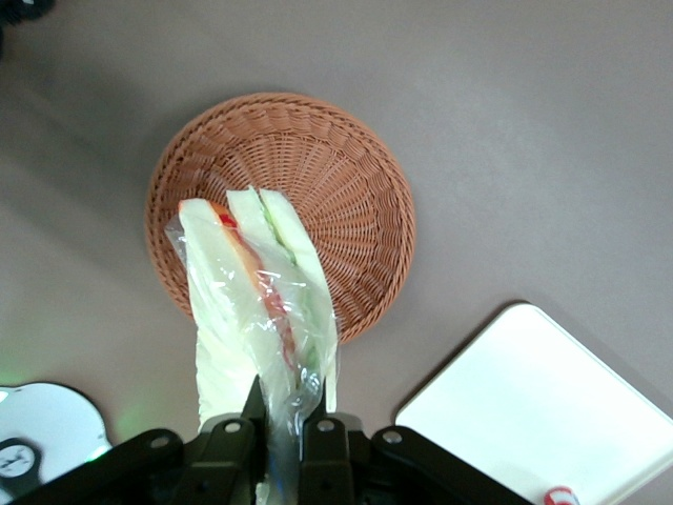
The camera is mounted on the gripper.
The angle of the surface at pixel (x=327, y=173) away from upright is 90 degrees.
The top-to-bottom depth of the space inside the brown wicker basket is 4 centimetres.
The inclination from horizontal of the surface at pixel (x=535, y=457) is 0 degrees.
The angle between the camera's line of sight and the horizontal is 72 degrees.
